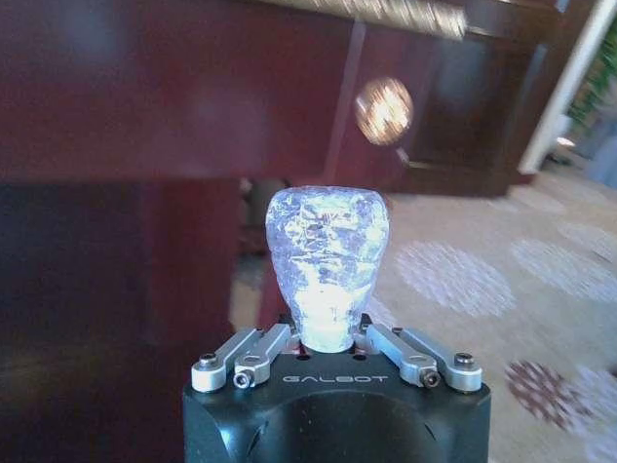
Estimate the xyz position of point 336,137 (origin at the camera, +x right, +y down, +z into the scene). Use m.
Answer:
(0.020, -0.066, 0.269)

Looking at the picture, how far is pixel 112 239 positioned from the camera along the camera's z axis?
2.266 feet

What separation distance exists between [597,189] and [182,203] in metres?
3.038

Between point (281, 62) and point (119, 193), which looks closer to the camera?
point (281, 62)

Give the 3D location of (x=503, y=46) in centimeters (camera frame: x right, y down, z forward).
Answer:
(89.8, -85.4, 175.8)

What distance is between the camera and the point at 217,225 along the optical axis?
76.2 centimetres

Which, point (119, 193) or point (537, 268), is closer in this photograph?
point (119, 193)

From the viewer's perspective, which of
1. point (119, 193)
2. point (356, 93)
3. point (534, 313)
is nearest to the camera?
point (356, 93)

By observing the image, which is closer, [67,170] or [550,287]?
[67,170]

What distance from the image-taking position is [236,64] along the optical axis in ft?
0.698

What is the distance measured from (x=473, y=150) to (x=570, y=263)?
729 mm

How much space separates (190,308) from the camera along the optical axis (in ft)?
2.731

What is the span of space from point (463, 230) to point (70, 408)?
1.619m

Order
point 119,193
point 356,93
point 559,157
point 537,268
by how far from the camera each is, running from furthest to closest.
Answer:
point 559,157, point 537,268, point 119,193, point 356,93

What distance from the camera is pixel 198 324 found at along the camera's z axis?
861 mm

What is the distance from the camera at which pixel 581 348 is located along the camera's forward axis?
1.187 m

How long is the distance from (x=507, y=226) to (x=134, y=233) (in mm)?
1762

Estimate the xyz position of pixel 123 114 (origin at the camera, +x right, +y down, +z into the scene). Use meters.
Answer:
(-0.099, -0.063, 0.203)

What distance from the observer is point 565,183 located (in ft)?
8.797

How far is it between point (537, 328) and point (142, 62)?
4.568 ft

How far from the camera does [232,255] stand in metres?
0.809

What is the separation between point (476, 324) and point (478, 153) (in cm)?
115.9

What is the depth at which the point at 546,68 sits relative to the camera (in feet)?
6.115
